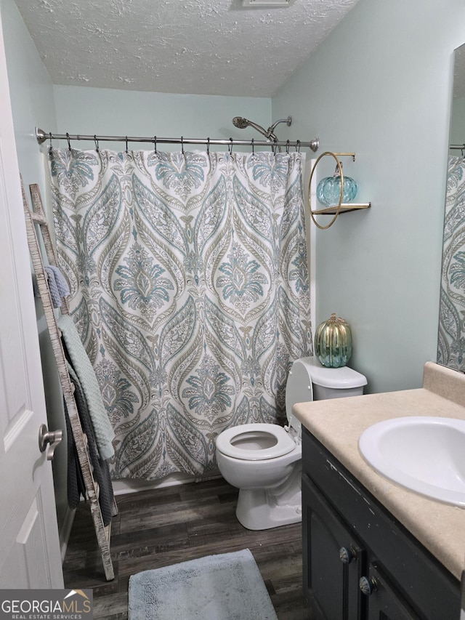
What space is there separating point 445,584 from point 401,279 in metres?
1.09

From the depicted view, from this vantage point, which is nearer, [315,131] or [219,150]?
[315,131]

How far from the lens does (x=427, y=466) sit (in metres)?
1.05

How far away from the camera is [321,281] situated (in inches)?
86.5

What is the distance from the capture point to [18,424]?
35.2 inches

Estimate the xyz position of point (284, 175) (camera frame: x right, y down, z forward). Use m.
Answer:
(0.30, -0.77, 2.19)

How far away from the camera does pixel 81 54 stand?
1971mm

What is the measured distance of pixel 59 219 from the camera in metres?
1.96

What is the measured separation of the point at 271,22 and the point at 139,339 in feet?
5.46

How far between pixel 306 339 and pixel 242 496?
939 millimetres

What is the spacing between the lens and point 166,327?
214 cm

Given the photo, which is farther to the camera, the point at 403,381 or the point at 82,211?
the point at 82,211

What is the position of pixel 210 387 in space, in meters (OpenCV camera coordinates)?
(-0.13, 0.46, 2.26)

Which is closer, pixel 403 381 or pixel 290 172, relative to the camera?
pixel 403 381

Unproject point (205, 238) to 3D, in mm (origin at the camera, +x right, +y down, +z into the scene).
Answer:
(-151, -400, 2131)

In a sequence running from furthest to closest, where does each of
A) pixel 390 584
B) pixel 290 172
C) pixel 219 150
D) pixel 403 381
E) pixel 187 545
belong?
pixel 219 150 > pixel 290 172 > pixel 187 545 > pixel 403 381 > pixel 390 584

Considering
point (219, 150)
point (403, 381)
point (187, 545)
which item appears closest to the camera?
point (403, 381)

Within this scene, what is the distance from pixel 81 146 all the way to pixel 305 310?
5.75 ft

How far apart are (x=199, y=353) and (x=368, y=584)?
4.77 ft

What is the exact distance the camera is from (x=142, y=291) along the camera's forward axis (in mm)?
2080

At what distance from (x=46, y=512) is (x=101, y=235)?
53.5 inches

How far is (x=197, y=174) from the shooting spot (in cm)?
207

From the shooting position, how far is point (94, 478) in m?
1.71
